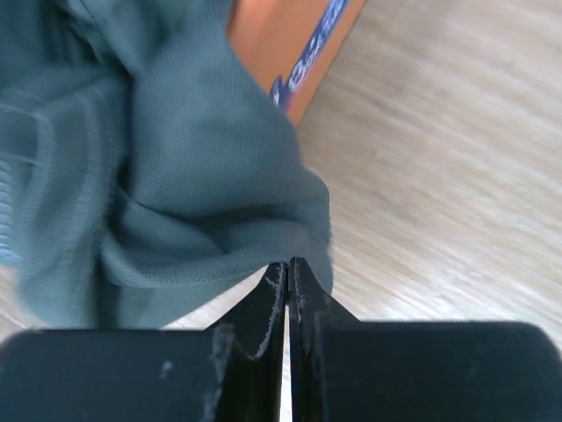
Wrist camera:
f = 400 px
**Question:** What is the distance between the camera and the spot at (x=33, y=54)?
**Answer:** The z-distance from the camera to the spot at (x=33, y=54) is 15.5 cm.

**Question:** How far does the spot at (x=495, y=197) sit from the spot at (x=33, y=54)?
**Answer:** As the crow flies, the spot at (x=33, y=54) to the spot at (x=495, y=197) is 27.7 cm.

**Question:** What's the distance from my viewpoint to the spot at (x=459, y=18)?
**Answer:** The spot at (x=459, y=18) is at a depth of 28.1 cm.

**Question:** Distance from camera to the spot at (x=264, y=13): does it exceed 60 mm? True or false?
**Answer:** true

